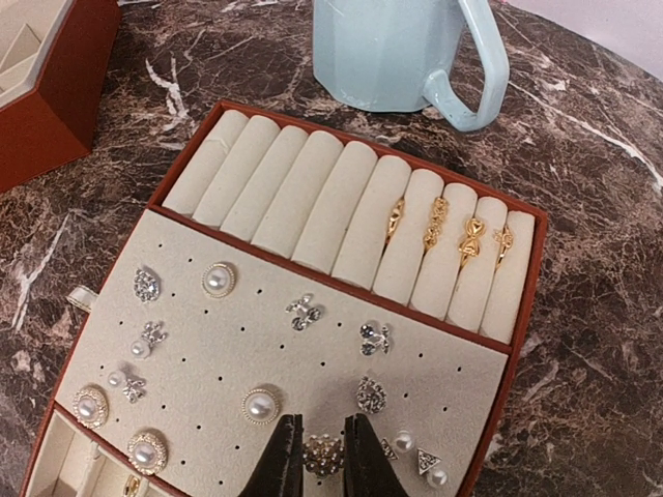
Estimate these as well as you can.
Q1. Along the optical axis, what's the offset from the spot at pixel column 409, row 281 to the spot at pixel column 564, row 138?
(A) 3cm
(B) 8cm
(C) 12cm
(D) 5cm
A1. D

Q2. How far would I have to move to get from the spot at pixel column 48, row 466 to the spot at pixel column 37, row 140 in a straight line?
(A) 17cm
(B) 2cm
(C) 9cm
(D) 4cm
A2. A

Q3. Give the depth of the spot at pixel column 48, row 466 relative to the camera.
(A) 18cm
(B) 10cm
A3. B

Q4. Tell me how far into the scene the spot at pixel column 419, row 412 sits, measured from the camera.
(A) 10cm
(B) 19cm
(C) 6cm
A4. A

